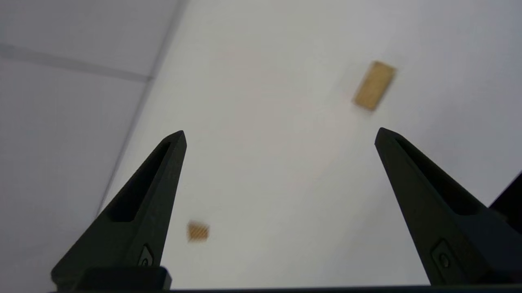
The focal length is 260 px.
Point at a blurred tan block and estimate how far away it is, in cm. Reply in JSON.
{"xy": [374, 86], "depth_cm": 34.2}
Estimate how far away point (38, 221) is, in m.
0.481
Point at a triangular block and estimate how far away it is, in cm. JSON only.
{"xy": [198, 231], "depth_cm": 49.8}
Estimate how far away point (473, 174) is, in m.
0.339
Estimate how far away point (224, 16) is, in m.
0.448
